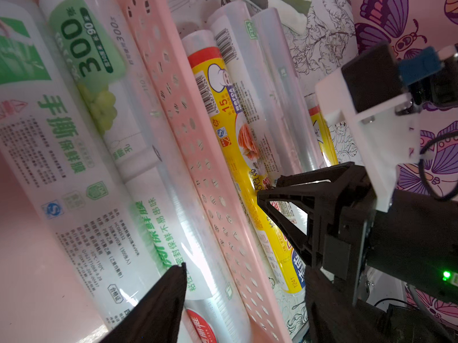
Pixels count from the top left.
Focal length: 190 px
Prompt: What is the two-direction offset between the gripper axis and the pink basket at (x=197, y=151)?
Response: 0.037 m left; 0.034 m up

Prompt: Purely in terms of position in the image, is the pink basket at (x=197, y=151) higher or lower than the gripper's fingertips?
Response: higher

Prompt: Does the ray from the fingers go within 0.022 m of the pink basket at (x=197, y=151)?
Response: no

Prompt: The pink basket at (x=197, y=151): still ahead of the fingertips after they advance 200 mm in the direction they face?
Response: no

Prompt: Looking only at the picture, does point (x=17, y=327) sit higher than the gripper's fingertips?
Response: no

